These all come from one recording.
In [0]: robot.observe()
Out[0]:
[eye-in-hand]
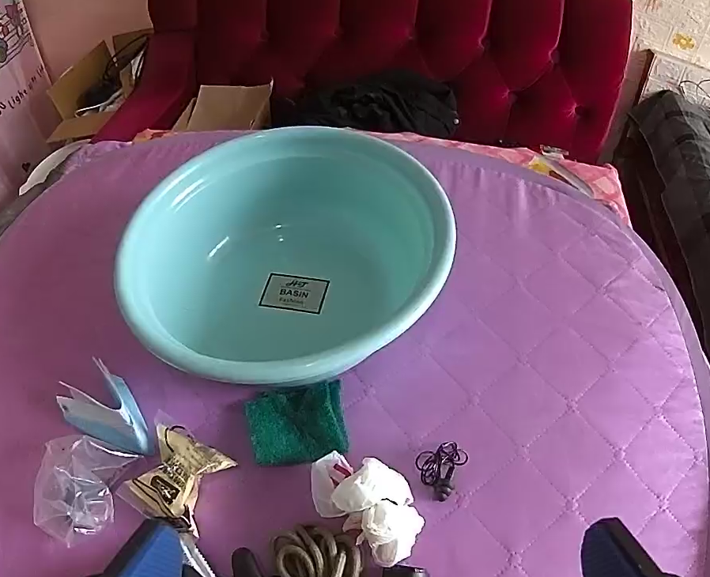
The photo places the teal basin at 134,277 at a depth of 362 millimeters.
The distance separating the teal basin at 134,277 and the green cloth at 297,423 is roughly 175 millimeters.
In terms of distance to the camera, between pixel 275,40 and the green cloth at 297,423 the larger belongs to pixel 275,40.
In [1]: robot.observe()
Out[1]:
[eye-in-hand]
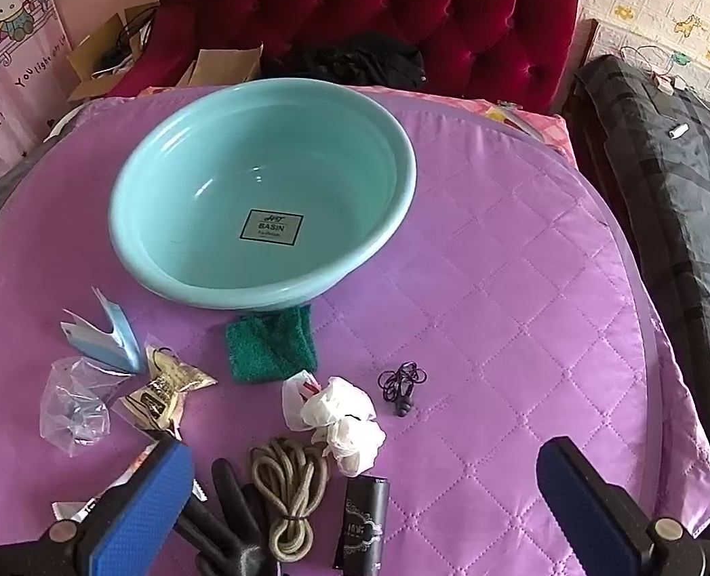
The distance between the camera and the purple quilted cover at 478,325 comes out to 361 millimeters.
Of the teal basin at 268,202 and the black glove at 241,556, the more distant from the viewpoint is the teal basin.
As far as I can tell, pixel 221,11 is 994 millimeters from the camera.
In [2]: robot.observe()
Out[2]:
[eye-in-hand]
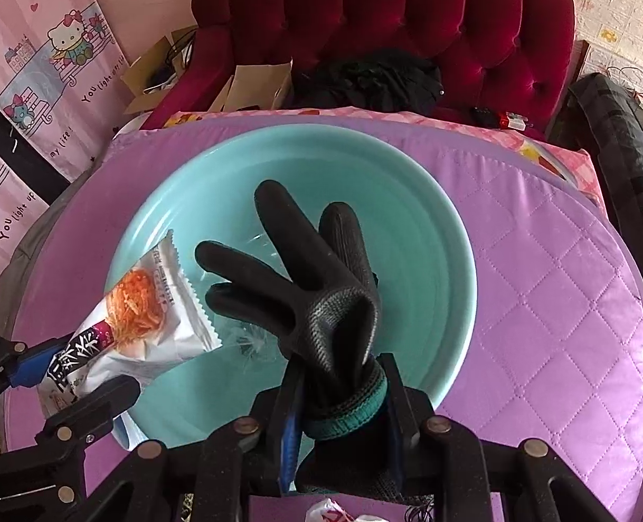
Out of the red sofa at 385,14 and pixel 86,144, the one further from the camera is pixel 86,144.
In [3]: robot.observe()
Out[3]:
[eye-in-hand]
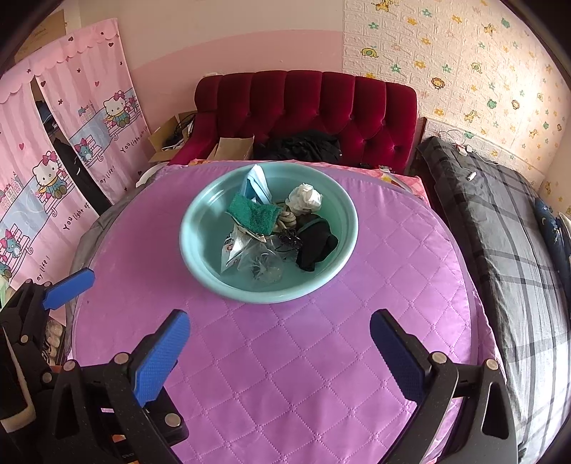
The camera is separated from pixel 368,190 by 468 millimeters.
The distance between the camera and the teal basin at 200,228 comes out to 354 millimeters.
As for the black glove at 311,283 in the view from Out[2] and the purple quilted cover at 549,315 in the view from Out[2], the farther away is the purple quilted cover.
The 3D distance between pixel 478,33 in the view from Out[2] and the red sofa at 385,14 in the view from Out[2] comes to 278 millimeters.
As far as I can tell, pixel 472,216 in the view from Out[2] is 304 millimeters from the camera.
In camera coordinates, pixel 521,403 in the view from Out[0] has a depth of 369 millimeters.
